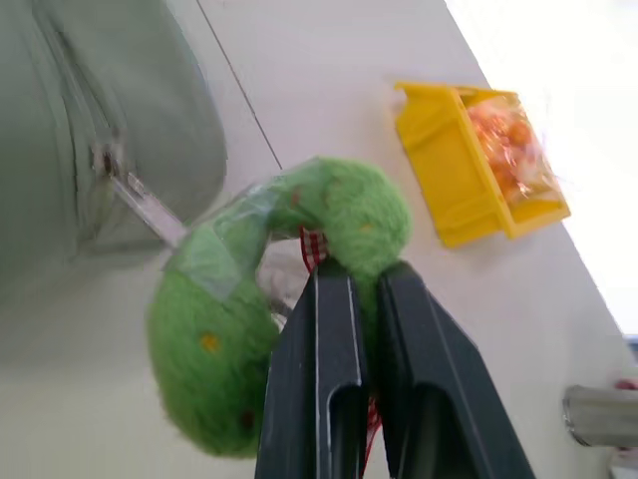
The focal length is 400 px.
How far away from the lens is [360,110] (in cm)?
40.3

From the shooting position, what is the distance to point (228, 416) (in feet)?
0.232

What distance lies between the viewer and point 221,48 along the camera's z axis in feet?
1.071

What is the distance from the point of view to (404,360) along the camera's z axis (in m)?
0.062

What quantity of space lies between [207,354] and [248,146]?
258 mm

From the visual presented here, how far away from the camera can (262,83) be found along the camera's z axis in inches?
13.33

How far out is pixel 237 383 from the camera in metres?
0.072

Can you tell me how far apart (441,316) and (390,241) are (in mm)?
20

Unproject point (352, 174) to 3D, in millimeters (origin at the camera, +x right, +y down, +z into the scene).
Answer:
(9, -15, 93)

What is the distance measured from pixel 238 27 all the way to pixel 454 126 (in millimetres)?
215

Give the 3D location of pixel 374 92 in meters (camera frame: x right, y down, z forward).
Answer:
(0.065, -0.159, 0.425)

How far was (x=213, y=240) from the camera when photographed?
8.8 centimetres

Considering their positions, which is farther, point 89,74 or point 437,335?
point 89,74

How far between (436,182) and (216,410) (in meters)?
0.366

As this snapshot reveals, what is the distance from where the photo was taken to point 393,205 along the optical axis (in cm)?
9.0

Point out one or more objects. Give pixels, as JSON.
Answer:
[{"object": "green plush keychain", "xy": [289, 289]}]

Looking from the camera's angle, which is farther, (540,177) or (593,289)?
(593,289)

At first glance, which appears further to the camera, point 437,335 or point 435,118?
point 435,118
